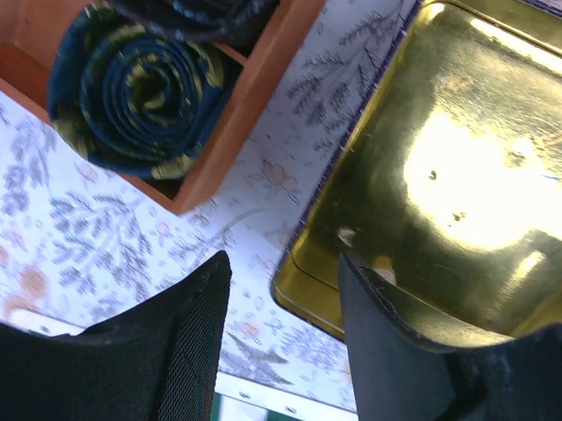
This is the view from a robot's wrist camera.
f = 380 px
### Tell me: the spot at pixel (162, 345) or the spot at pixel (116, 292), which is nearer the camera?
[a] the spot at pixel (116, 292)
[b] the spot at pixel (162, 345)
b

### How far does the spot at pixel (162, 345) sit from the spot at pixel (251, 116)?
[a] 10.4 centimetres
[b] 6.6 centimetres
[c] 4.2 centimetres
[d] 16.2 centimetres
d

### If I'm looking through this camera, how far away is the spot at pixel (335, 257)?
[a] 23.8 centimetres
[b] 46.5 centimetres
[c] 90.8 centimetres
a

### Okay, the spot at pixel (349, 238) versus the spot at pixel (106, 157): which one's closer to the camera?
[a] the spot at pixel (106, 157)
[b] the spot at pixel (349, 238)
a

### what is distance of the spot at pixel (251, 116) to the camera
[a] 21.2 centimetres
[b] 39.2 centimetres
a

